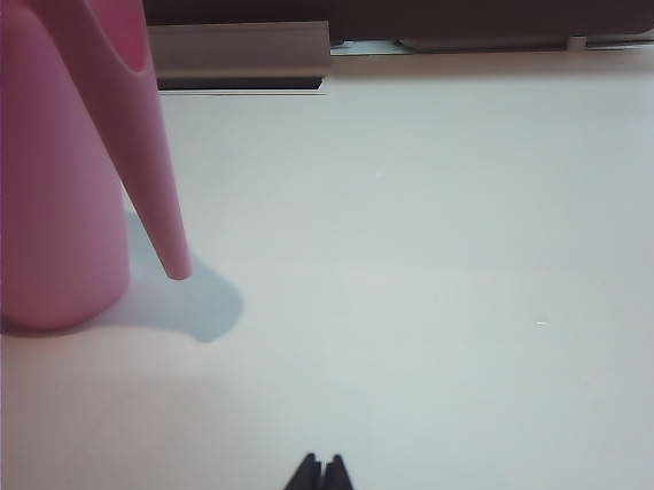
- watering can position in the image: column 63, row 195
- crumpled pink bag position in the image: Can't see any crumpled pink bag.
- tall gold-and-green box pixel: Tall gold-and-green box not visible.
